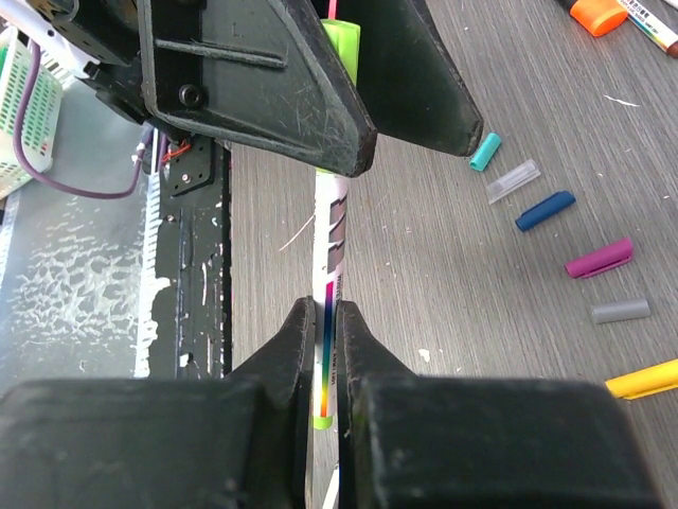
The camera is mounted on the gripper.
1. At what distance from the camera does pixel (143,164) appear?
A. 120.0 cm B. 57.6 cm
B
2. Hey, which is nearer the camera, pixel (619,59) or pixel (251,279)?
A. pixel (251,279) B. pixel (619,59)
B
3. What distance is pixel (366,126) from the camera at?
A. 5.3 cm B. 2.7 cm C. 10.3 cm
C
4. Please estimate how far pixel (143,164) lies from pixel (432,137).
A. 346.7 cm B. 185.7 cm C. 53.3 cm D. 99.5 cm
C
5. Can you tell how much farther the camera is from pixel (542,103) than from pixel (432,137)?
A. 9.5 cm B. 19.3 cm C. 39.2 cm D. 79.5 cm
B
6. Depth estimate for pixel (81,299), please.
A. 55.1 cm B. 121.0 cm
A
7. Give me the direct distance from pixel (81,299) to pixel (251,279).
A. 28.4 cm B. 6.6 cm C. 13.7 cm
A
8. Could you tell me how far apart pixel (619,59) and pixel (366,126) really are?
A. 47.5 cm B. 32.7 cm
B
